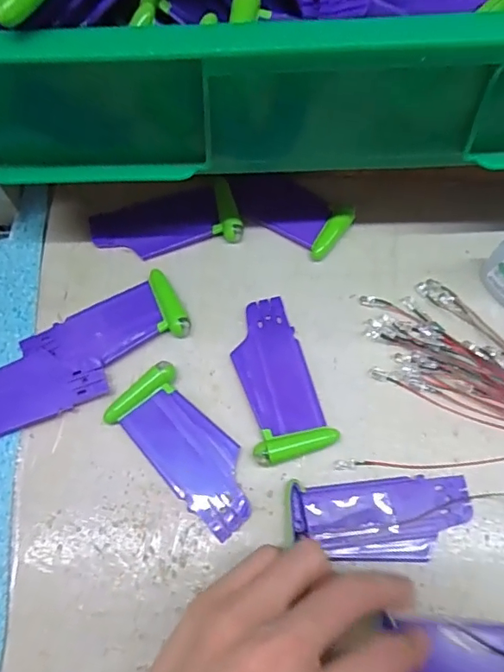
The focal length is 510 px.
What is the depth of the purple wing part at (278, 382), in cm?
27.7
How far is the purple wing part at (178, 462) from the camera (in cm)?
26.3
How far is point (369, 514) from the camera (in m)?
0.25
